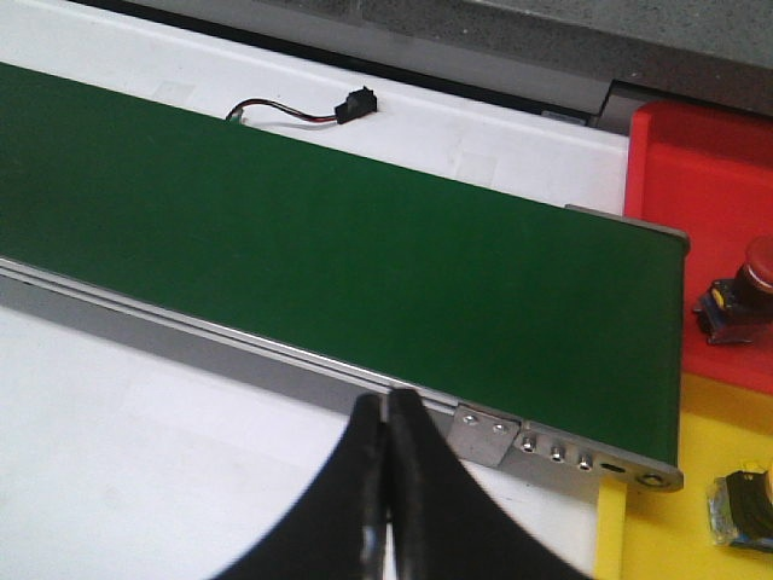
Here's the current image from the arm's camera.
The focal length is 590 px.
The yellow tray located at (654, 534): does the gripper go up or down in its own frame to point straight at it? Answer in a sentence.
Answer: It's down.
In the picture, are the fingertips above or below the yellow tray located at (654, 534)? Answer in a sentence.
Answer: In the picture, the fingertips are above the yellow tray located at (654, 534).
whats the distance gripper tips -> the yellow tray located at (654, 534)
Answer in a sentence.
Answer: I estimate 288 mm.
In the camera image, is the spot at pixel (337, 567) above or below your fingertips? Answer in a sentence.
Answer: The spot at pixel (337, 567) appears below the fingertips in the camera image.
